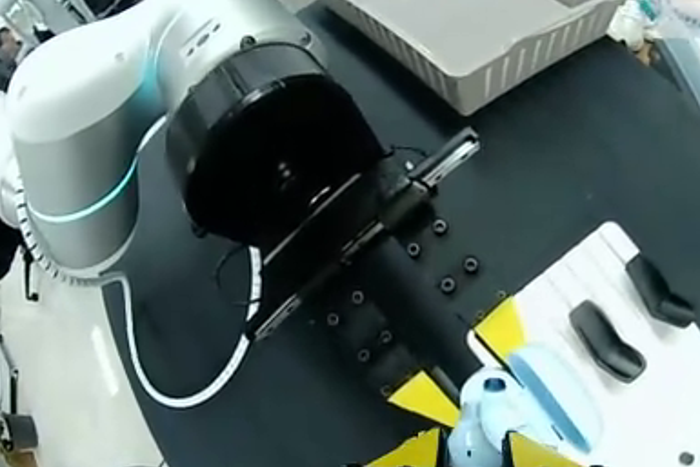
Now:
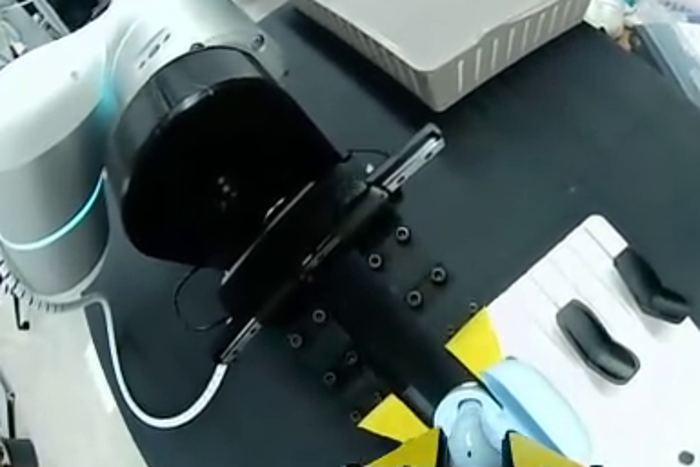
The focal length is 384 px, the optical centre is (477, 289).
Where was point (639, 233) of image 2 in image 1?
[650, 241]
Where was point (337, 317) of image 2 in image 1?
[374, 298]
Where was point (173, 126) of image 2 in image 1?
[247, 112]
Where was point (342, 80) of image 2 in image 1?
[372, 80]
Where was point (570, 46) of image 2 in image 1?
[591, 58]
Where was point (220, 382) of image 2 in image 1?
[240, 363]
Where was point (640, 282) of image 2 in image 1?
[650, 287]
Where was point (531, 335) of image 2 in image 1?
[547, 331]
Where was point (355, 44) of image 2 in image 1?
[386, 46]
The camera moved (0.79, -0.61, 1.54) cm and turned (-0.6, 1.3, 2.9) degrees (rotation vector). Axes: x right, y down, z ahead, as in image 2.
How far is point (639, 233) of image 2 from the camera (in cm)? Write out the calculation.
In image 1: (650, 241)
Lens distortion: too large to triangulate
Depth ≈ 30.1 cm
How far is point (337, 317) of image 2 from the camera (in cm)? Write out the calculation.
In image 1: (374, 298)
Lens distortion: too large to triangulate
Depth ≈ 13.6 cm
